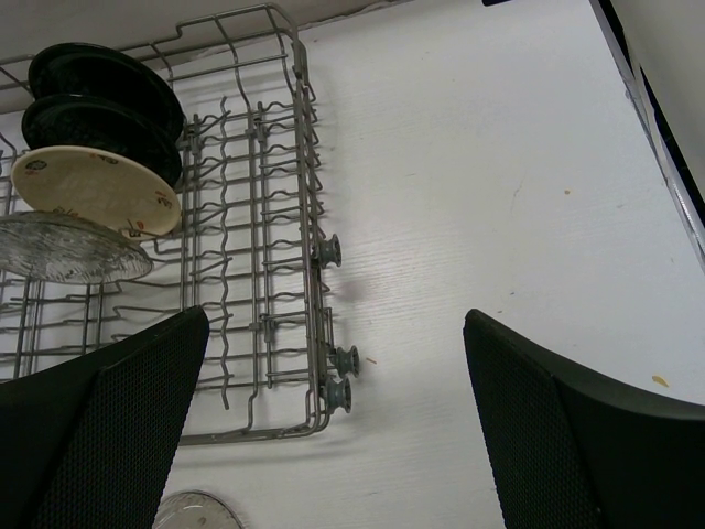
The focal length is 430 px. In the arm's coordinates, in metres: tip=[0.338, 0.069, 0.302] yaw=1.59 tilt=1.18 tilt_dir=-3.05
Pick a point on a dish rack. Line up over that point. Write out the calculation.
Dish rack: pixel (248, 256)
Where the gripper would land: (398, 370)
Offset right in the picture ≈ -0.161 m
Offset up in the picture ≈ 0.122 m
Picture right, in the arm's axes = (cos(yaw), sin(yaw)) = (cos(1.59), sin(1.59)) = (-0.019, 1.000)
Picture up, in the arm's axes = (-sin(yaw), cos(yaw)) = (-1.000, -0.019)
Move = offset right × picture right + offset up × picture up = -0.161 × (-0.019, 1.000) + 0.122 × (-1.000, -0.019) = (-0.119, -0.163) m
Target = tip + move = (0.338, 0.069) + (-0.119, -0.163) = (0.219, -0.094) m
Distance to move = √((-0.119)² + (-0.163)²) = 0.202 m
Lined up already (within 0.02 m)? 0.202 ≥ 0.02, so no
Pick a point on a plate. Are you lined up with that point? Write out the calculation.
Plate: pixel (99, 186)
Where the gripper would land: (398, 370)
Offset right in the picture ≈ -0.293 m
Offset up in the picture ≈ 0.178 m
Picture right, in the arm's axes = (cos(yaw), sin(yaw)) = (cos(1.59), sin(1.59)) = (-0.019, 1.000)
Picture up, in the arm's axes = (-sin(yaw), cos(yaw)) = (-1.000, -0.019)
Move = offset right × picture right + offset up × picture up = -0.293 × (-0.019, 1.000) + 0.178 × (-1.000, -0.019) = (-0.172, -0.296) m
Target = tip + move = (0.338, 0.069) + (-0.172, -0.296) = (0.166, -0.227) m
Distance to move = √((-0.172)² + (-0.296)²) = 0.342 m
Lined up (within 0.02 m)? 0.342 ≥ 0.02, so no
